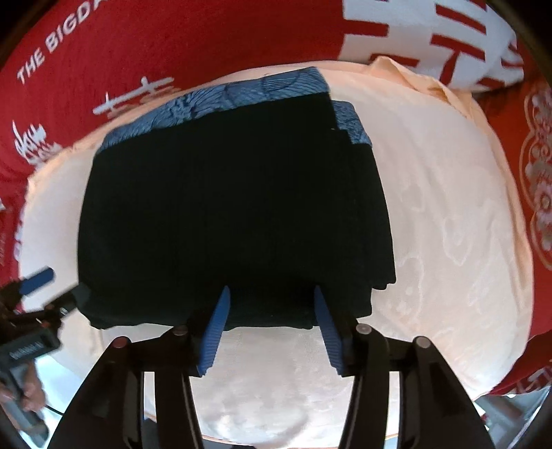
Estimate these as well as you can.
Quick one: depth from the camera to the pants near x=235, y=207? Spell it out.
Thirteen centimetres
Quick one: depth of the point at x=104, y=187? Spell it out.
Fifteen centimetres
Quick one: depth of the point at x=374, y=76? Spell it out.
Eighteen centimetres
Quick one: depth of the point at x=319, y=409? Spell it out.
Fifteen centimetres
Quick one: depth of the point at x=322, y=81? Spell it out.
Thirteen centimetres
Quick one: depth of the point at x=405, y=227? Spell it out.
Seventeen centimetres
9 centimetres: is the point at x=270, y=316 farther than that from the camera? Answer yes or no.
Yes
